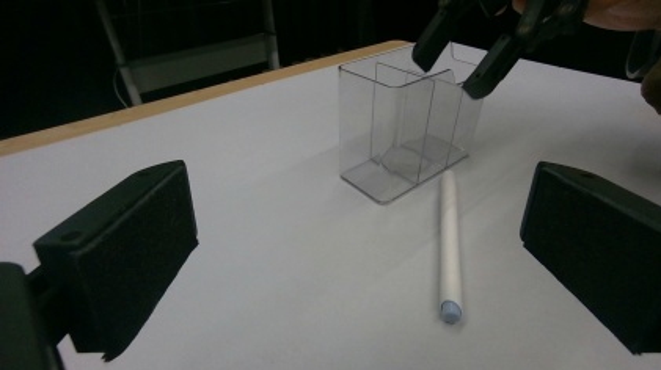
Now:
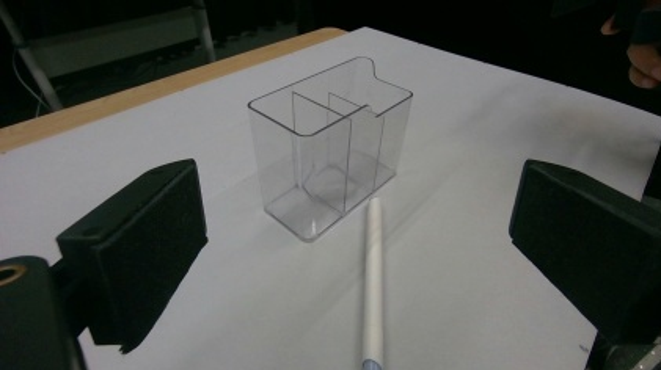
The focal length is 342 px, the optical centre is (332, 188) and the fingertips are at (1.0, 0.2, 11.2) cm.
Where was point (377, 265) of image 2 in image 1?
[453, 224]
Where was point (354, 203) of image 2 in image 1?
[427, 175]
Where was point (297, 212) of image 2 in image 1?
[372, 180]
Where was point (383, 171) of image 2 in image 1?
[456, 152]
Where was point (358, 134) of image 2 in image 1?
[437, 107]
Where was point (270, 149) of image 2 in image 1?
[351, 121]
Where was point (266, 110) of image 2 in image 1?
[355, 70]
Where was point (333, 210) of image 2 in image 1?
[407, 181]
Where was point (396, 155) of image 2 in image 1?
[468, 141]
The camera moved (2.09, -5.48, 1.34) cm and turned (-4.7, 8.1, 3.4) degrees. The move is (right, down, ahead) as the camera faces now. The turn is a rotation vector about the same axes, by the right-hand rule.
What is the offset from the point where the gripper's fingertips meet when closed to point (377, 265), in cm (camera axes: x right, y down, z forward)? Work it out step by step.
Match in image 1: (453, 224)
Lens distortion: small
With the camera's turn undone = (453, 224) rotated by (4.7, -8.1, -3.4) degrees = (401, 189)
Disparity in y = 189 - 265 = -76 px
Pixels from centre = 189 - 188 = 1 px
Depth = (focal length · move down - pixels from centre · move ahead) / disparity = (342 · (-5.48) - 1 · 1.34) / (-76) = (-1874.16 - 1.34) / (-76) = -1875.5 / (-76) = 24.7 cm
Right of the camera = (x - centre x) · depth / focal length = (377 - 332) · 24.7 / 342 = 3.2 cm
Down from the camera = (y - centre y) · depth / focal length = (265 - 188) · 24.7 / 342 = 5.6 cm
From the fingertips = (right, down, depth) - fingertips = (3.2, 5.6, 24.7) - (1.0, 0.2, 11.2) = (2.2, 5.4, 13.5) cm
Between the fingers? no
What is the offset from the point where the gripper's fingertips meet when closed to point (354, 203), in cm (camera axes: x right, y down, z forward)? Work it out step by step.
Match in image 1: (427, 175)
Lens distortion: small
With the camera's turn undone = (427, 175) rotated by (4.7, -8.1, -3.4) degrees = (375, 143)
Disparity in y = 143 - 203 = -60 px
Pixels from centre = 143 - 188 = -45 px
Depth = (focal length · move down - pixels from centre · move ahead) / disparity = (342 · (-5.48) - (-45) · 1.34) / (-60) = (-1874.16 - (-60.3)) / (-60) = -1813.86 / (-60) = 30.2 cm
Right of the camera = (x - centre x) · depth / focal length = (354 - 332) · 30.2 / 342 = 1.9 cm
Down from the camera = (y - centre y) · depth / focal length = (203 - 188) · 30.2 / 342 = 1.3 cm
From the fingertips = (right, down, depth) - fingertips = (1.9, 1.3, 30.2) - (1.0, 0.2, 11.2) = (0.9, 1.1, 19.0) cm
Between the fingers? no
